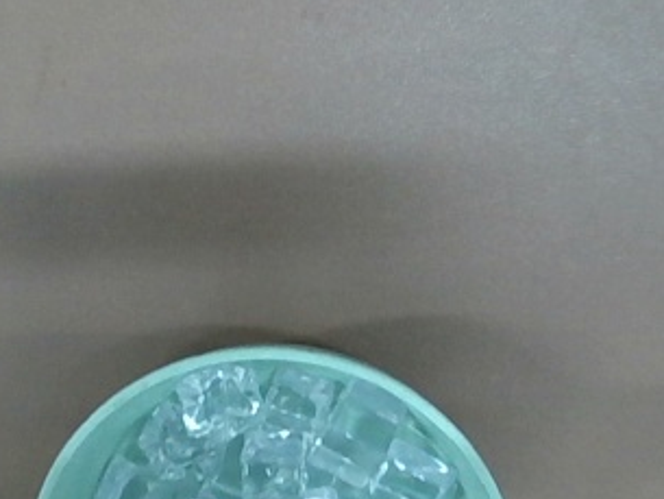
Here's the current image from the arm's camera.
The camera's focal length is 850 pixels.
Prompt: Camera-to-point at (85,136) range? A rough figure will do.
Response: 26 centimetres

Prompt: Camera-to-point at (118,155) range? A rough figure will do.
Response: 26 centimetres

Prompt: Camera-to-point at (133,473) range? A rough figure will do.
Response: 24 centimetres

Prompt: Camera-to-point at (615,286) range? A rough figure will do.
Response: 26 centimetres

